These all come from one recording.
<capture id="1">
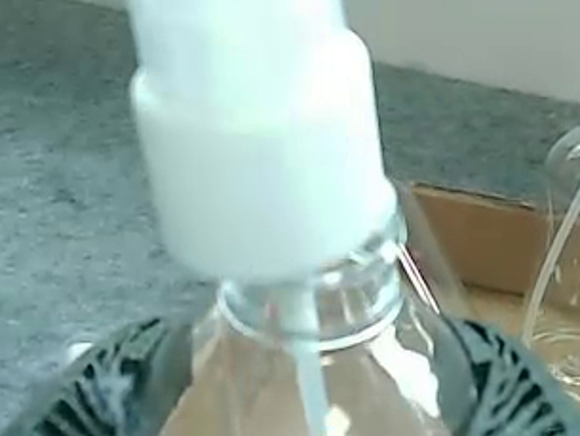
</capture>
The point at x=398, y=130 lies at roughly 440 millimetres from the camera.
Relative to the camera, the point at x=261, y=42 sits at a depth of 80 millimetres.
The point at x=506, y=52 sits 469 millimetres from the camera.
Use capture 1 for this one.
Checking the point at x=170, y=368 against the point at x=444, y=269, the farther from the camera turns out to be the point at x=444, y=269.
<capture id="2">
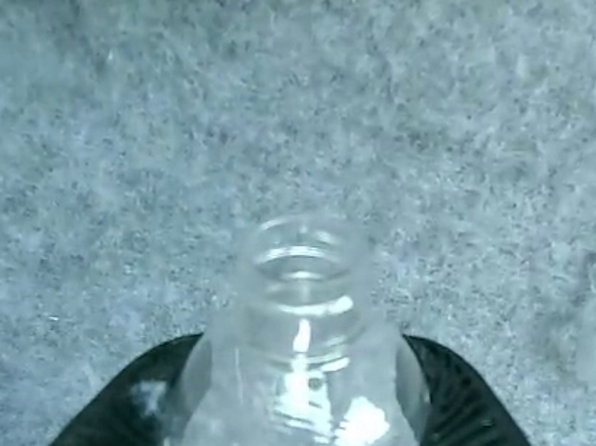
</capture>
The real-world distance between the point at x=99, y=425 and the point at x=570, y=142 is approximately 141 millimetres.
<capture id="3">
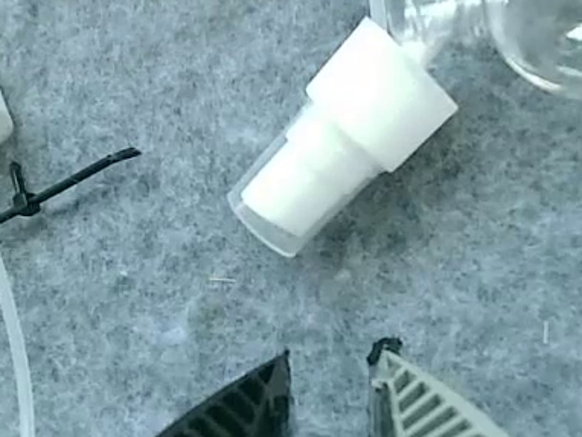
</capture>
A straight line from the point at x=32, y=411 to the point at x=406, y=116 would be 119 millimetres long.
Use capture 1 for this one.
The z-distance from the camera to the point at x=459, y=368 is 106 millimetres.
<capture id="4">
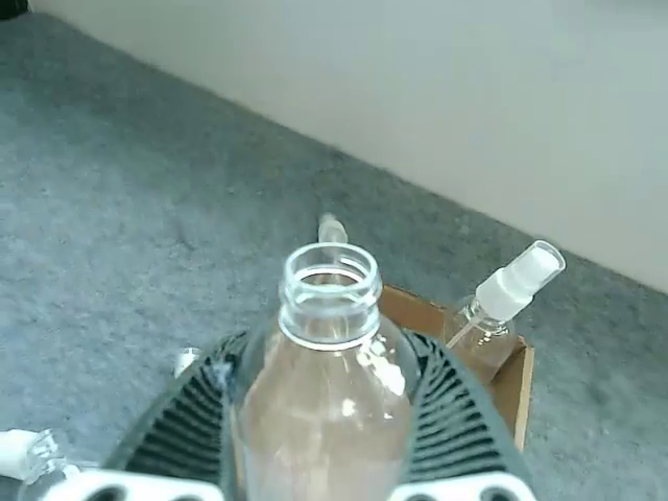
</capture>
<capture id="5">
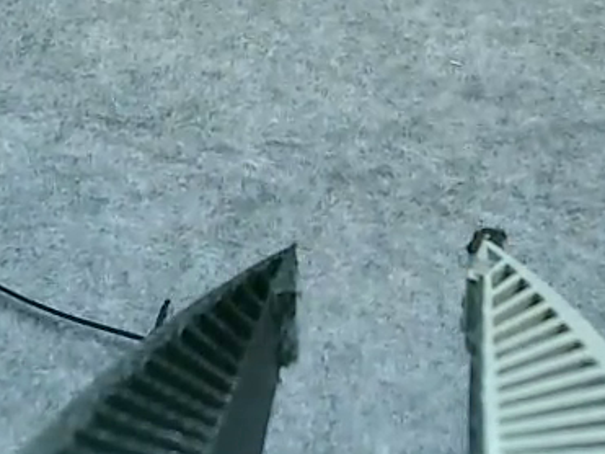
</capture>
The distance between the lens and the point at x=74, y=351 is 200 millimetres.
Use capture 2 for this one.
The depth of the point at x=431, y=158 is 177 millimetres.
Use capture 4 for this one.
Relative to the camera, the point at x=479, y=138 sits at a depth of 423 millimetres.
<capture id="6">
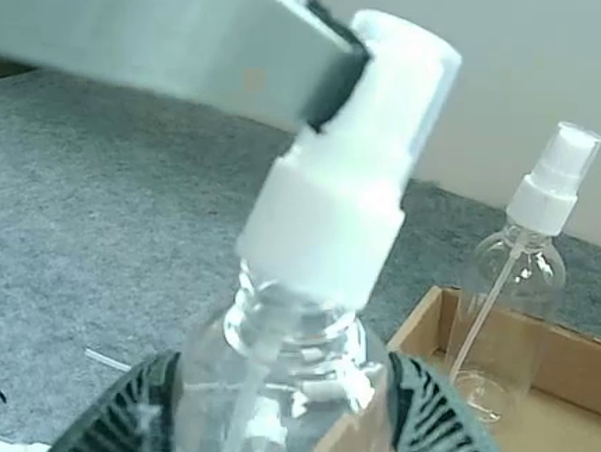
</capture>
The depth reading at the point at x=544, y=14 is 430 millimetres.
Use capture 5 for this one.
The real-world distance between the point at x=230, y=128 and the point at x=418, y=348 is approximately 82 millimetres.
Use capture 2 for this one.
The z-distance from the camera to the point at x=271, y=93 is 172 millimetres.
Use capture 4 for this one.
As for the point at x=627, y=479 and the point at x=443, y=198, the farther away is the point at x=443, y=198.
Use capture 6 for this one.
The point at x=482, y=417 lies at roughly 305 millimetres from the camera.
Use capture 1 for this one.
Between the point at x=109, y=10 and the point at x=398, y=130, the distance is 242 millimetres.
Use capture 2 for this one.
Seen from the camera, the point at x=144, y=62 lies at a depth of 168 millimetres.
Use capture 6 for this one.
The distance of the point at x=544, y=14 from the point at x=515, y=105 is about 64 millimetres.
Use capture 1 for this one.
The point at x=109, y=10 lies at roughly 576 millimetres from the camera.
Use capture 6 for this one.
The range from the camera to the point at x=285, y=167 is 99 millimetres.
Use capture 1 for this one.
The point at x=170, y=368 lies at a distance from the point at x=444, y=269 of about 230 millimetres.
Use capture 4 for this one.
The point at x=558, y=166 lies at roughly 404 millimetres from the camera.
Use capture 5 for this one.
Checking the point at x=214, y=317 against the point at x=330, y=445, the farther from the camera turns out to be the point at x=330, y=445.
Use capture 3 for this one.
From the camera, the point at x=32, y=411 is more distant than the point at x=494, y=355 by 45 millimetres.
